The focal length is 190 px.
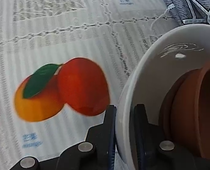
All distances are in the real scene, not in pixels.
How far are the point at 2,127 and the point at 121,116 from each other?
0.352 ft

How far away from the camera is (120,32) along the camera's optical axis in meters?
0.184

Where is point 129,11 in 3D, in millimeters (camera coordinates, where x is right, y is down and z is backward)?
(26, -81, -194)

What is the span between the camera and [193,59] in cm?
12.6

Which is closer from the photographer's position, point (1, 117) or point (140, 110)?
point (140, 110)

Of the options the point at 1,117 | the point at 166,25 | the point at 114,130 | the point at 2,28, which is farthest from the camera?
the point at 166,25

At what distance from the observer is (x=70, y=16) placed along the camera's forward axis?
7.03 inches

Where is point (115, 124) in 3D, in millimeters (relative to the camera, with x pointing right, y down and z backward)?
(5, 21, -96)

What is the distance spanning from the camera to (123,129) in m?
0.087

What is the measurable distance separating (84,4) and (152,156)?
166mm

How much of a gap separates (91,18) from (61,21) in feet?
0.101

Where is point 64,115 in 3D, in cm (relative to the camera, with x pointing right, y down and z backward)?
(-3.4, 2.6, -15.2)

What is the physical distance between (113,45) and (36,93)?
0.277 ft

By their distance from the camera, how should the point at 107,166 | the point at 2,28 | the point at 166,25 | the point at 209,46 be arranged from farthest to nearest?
the point at 166,25 → the point at 2,28 → the point at 209,46 → the point at 107,166

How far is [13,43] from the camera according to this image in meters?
0.160

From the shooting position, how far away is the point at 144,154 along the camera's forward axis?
7.4 cm

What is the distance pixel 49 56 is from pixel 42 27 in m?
0.032

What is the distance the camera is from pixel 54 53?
164 millimetres

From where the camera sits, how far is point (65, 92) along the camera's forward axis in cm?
15.7

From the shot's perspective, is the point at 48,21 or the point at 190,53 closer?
the point at 190,53

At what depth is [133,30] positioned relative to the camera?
18.7 centimetres
